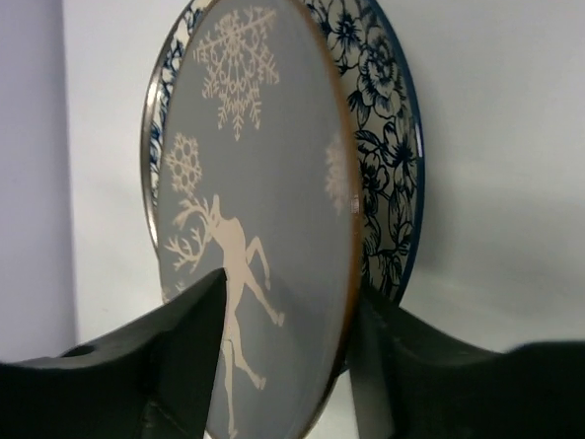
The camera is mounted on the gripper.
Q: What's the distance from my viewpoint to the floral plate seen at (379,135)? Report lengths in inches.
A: around 5.5 inches
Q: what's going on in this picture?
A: a grey plate with a pale deer and snowflakes on it is tilted between two dark gripper fingers, in front of a blue and white floral plate on a white surface.
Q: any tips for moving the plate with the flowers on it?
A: hold it firmly but gently by the rim and set it down softly, since it could chip or break.
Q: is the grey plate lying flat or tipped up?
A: it's tipped up at an angle.
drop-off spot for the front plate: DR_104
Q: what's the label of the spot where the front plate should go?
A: it should go to DR_104.
